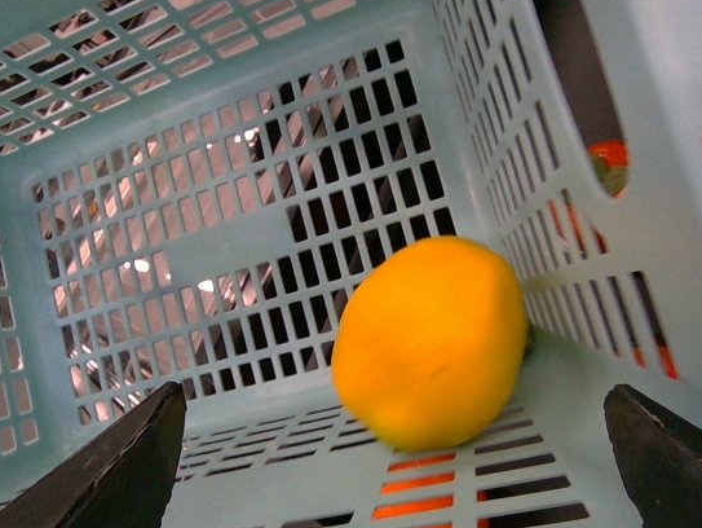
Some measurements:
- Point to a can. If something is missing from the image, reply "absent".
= absent
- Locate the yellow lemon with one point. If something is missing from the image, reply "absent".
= (433, 339)
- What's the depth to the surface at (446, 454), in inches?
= 7.3
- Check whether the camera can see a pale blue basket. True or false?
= True.
